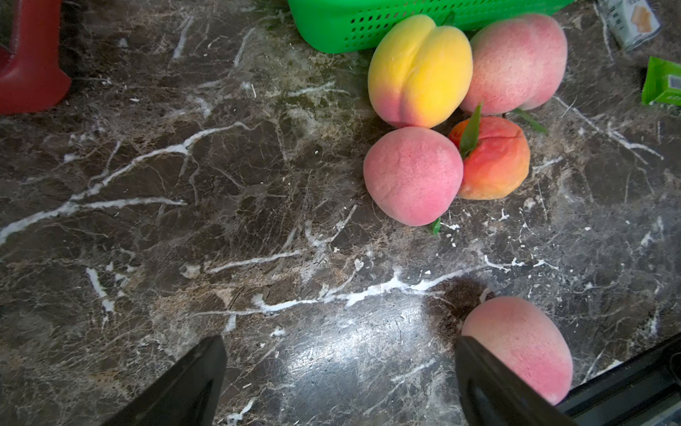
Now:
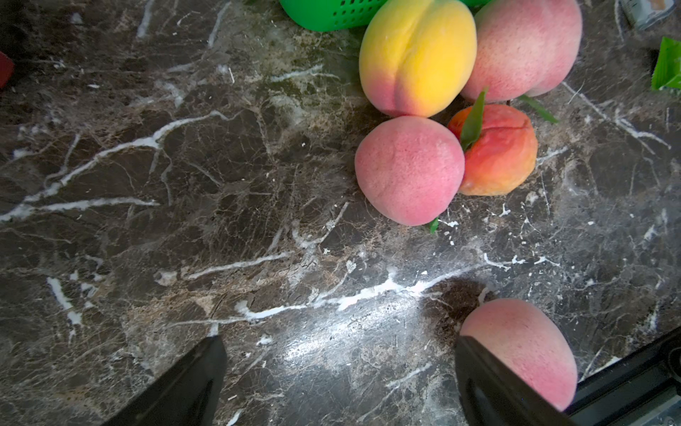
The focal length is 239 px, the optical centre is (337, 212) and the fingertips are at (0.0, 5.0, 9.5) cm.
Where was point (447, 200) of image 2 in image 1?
[447, 201]
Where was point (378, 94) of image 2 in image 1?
[385, 107]
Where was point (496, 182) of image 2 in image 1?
[493, 186]
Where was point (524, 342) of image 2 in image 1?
[521, 335]
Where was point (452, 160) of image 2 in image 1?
[451, 165]
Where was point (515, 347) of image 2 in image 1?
[513, 339]
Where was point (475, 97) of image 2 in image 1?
[472, 110]
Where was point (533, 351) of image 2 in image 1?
[530, 343]
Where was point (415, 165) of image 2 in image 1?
[418, 169]
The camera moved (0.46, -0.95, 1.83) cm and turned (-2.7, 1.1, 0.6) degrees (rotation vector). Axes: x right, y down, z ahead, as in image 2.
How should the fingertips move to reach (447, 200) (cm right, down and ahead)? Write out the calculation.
In image 1: (447, 201)
Lens distortion: small
With the camera's turn undone = (447, 201) rotated by (2.7, -1.1, -0.6) degrees = (442, 189)
Disparity in y = 189 − 200 = -11 px
Pixels from centre = 189 − 212 = -23 px
Depth = (focal length × move down − pixels from centre × move ahead) / disparity = (239 × (-0.95) − (-23) × 1.83) / (-11) = (-227.05 − (-42.09)) / (-11) = -184.96 / (-11) = 16.8 cm
Right of the camera = (x − centre x) × depth / focal length = (447 − 337) × 16.8 / 239 = 7.7 cm
Down from the camera = (y − centre y) × depth / focal length = (200 − 212) × 16.8 / 239 = -0.8 cm
Offset = (right, down, depth) − fingertips = (7.7, -0.8, 16.8) − (0.0, 5.0, 9.5) = (7.7, -5.8, 7.3) cm
Between the fingers? no
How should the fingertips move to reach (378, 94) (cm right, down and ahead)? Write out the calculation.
In image 1: (385, 107)
Lens distortion: small
With the camera's turn undone = (385, 107) rotated by (2.7, -1.1, -0.6) degrees = (380, 93)
Disparity in x = 380 − 378 = 2 px, too small to triangulate
Estimated depth ≈ 18.0 cm
Right of the camera ≈ 3.1 cm
Down from the camera ≈ -8.3 cm
Offset = (right, down, depth) − fingertips = (3.1, -8.3, 18.0) − (0.0, 5.0, 9.5) = (3.1, -13.3, 8.5) cm
Between the fingers? no
